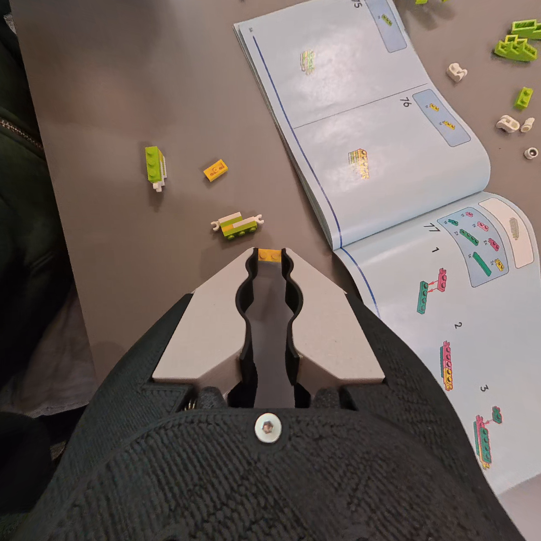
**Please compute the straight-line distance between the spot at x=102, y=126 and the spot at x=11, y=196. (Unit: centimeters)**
9.2 cm.

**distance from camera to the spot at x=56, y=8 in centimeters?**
17.8 cm.

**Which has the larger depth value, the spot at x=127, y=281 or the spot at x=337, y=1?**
The spot at x=337, y=1.

